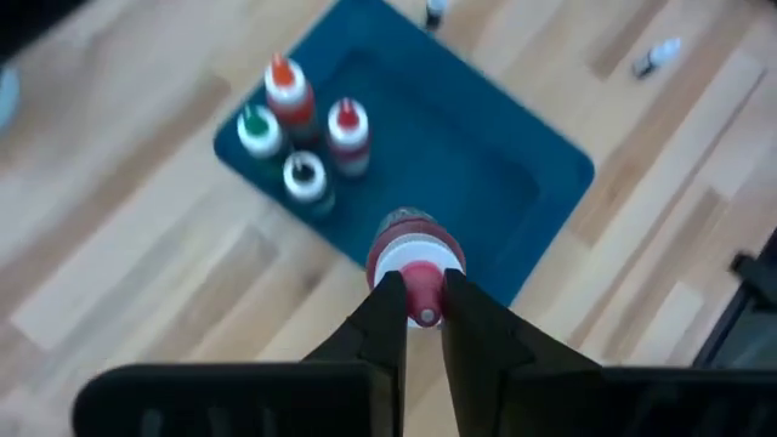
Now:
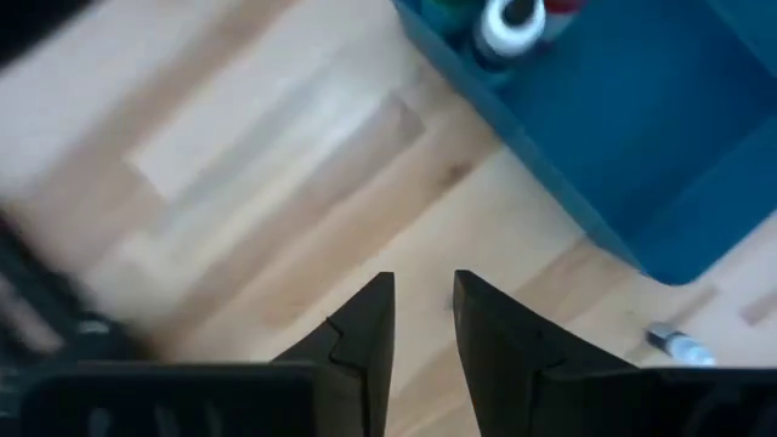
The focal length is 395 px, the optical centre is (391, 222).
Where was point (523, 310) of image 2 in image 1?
on the gripper
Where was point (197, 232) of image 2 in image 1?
[80, 375]
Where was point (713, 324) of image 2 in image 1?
hidden
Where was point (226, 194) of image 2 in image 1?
[108, 334]
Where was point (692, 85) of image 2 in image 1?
[477, 187]
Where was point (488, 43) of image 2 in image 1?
[292, 193]
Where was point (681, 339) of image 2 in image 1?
hidden
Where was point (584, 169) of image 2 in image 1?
hidden
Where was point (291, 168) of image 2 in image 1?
[168, 300]
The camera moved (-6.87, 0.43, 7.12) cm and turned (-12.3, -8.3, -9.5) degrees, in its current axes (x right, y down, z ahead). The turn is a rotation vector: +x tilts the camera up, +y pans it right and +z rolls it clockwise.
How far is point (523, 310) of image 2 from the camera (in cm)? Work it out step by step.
In image 1: it moves with the camera, so can't triangulate
Depth by eye ≈ 8.0 cm
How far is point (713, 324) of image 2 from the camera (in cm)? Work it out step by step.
In image 1: hidden, so can't triangulate
Depth by eye ≈ 29.1 cm
